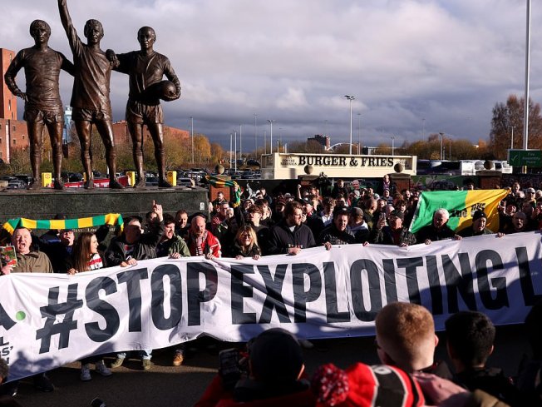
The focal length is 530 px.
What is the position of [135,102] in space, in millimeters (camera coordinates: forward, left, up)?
(10191, 2615, 1934)

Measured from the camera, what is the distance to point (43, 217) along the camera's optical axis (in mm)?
9699

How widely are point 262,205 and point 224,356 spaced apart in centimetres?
689

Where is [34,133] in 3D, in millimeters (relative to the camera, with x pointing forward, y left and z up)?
(9605, 4291, 1267)

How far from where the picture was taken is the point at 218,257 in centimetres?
587

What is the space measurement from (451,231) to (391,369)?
5.36 meters

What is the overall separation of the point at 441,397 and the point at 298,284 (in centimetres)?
379

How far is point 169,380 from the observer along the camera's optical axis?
516 cm

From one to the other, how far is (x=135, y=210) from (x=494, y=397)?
8.84m

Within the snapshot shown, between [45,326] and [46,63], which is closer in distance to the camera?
[45,326]

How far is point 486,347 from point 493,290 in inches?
153

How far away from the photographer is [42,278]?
16.8ft

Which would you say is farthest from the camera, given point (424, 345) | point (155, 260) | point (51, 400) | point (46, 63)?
point (46, 63)

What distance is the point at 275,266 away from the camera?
19.2ft

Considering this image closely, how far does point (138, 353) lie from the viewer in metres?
5.70

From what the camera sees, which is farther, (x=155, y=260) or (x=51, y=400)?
(x=155, y=260)

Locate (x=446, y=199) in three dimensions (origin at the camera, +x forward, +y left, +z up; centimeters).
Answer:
(870, -288, 7)

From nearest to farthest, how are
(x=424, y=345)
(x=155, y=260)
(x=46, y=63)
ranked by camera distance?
(x=424, y=345)
(x=155, y=260)
(x=46, y=63)

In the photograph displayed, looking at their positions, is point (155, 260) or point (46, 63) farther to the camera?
point (46, 63)

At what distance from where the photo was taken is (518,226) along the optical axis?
292 inches

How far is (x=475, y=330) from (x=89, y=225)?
24.4ft

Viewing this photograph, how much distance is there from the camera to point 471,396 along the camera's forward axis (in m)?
2.06

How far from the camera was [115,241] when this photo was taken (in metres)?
6.15
